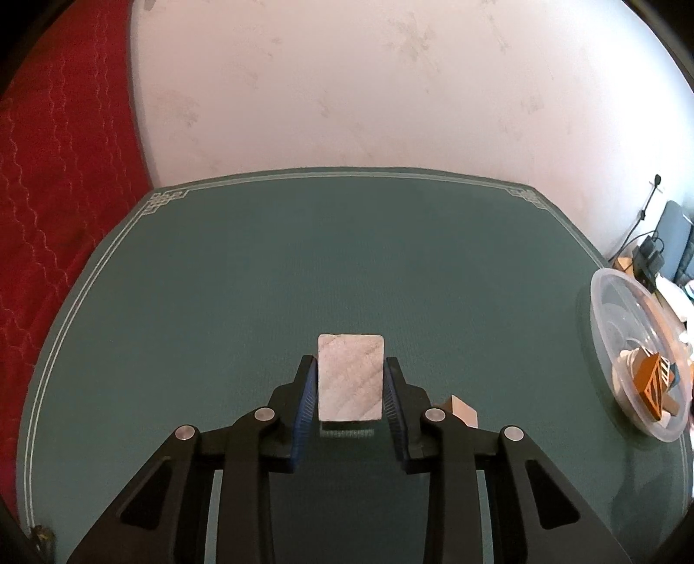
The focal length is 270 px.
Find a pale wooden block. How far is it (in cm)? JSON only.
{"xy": [350, 361], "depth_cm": 11.1}
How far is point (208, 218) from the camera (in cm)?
29.5
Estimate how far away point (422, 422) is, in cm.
7.3
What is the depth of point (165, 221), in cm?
29.7
